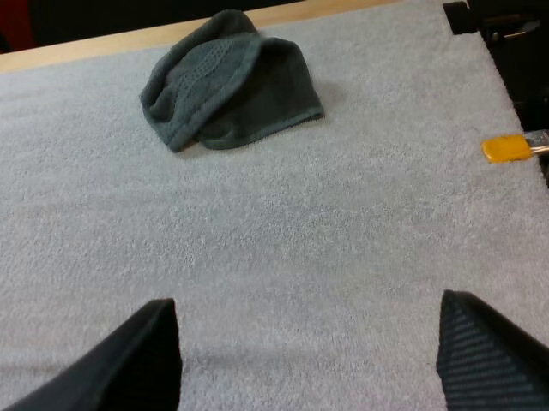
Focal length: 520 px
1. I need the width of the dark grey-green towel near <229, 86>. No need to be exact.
17 cm wide.
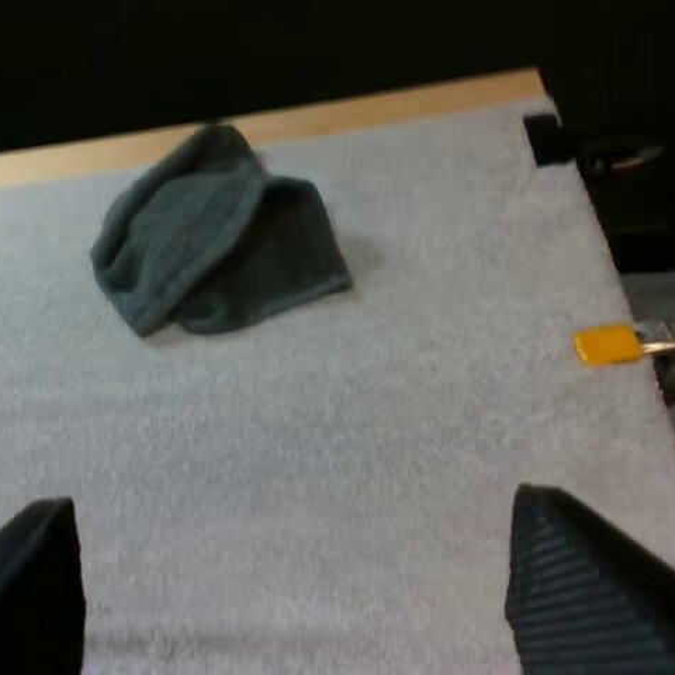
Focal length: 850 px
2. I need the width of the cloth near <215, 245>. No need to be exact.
17 cm wide.
